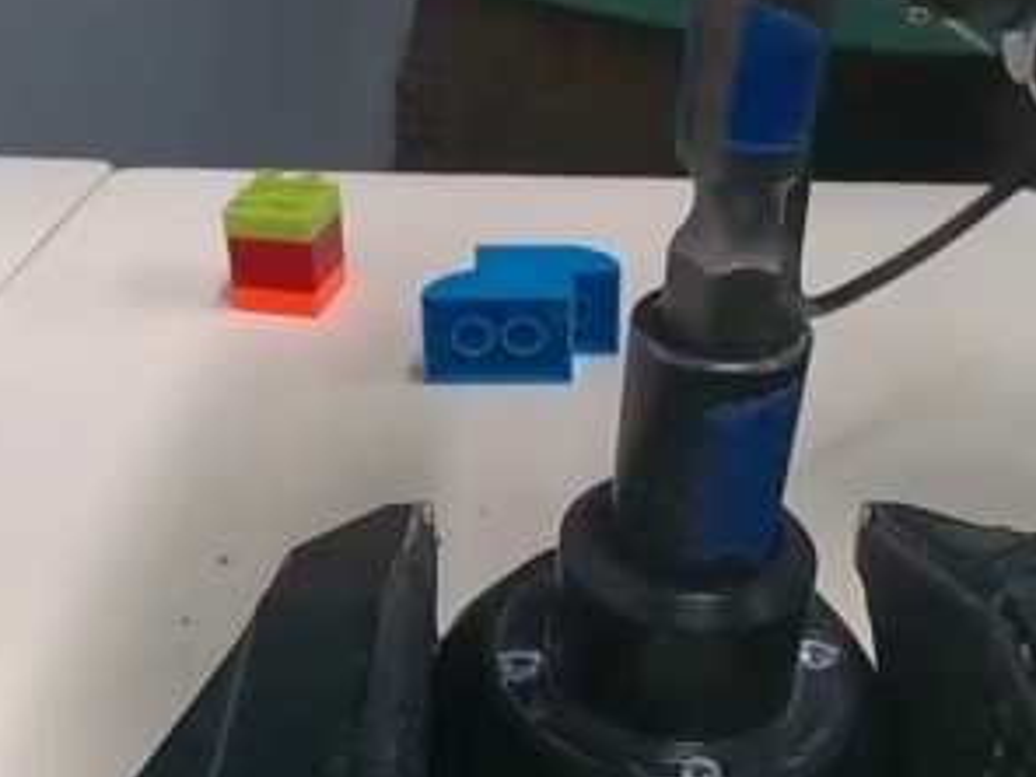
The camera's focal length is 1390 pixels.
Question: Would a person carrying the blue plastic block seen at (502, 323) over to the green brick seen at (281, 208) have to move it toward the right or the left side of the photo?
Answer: Left.

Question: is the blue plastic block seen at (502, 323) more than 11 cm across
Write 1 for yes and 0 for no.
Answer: 0

